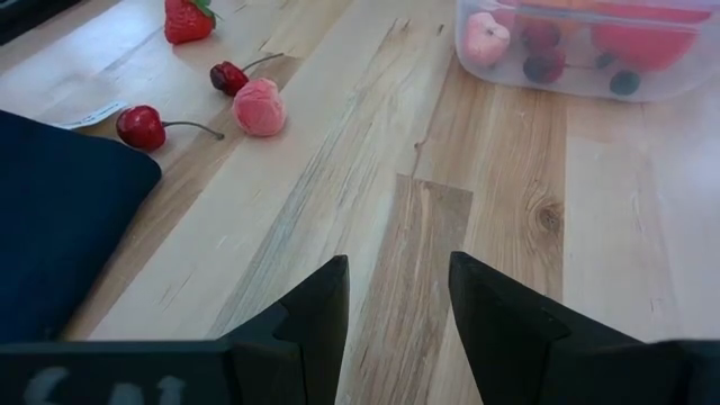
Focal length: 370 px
If you stretched a string from the spot at pixel (200, 311) straight to the spot at pixel (438, 48), how long would it be, in centimetres?
23.2 centimeters
How much further away from here is the spot at pixel (438, 48) than the spot at pixel (602, 52), in centimetres?
6.0 centimeters
Give an estimate of the distance between the spot at pixel (552, 41) and the spot at pixel (208, 54). Use centimetres.
22.9 centimeters
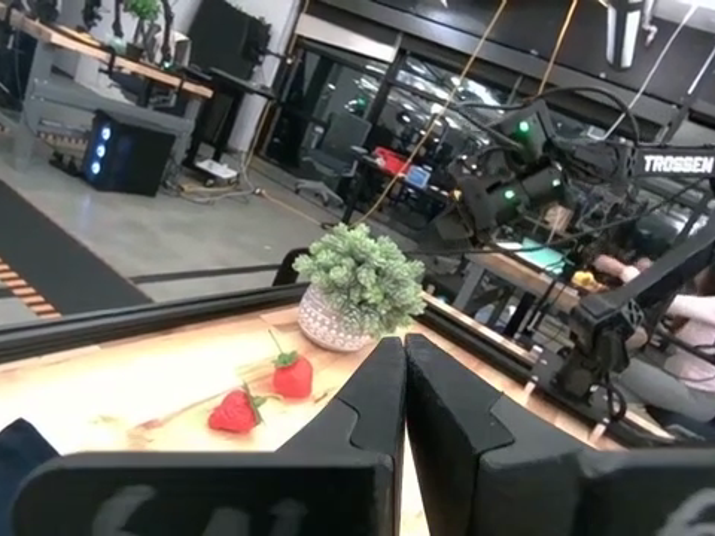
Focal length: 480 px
If you stretched a string from the spot at pixel (349, 149) straight to the spot at pixel (347, 259), how long would it be, in centimetres?
450.6 centimeters
How much further away from here is the spot at pixel (553, 289) than the spot at pixel (386, 352), in centimetres?
191.6 centimeters
Give an estimate of the distance between the spot at pixel (151, 96) and the spot at pixel (103, 252). Use centimetres.
162.4 centimeters
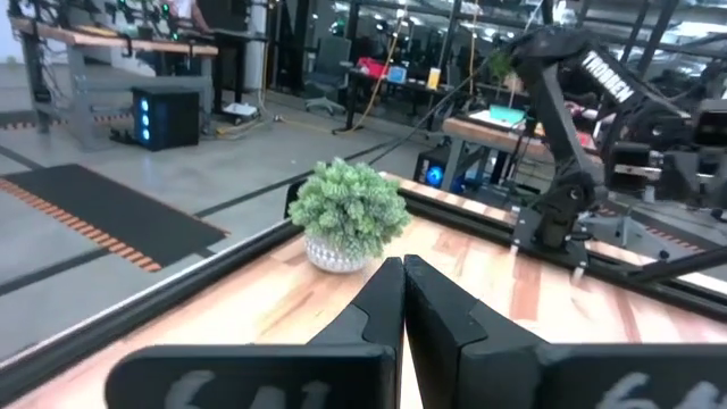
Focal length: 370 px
If you stretched a string from the spot at pixel (395, 105) straight to the spot at pixel (688, 166), how long would it be, in centimetres?
429.2 centimeters
How much further away from here is the spot at pixel (395, 105) than the spot at pixel (688, 166), in centimetres?
411.4 centimeters
Give an estimate of the distance between the spot at pixel (94, 21) and the spot at pixel (334, 34). Use centimetres.
257.2 centimeters
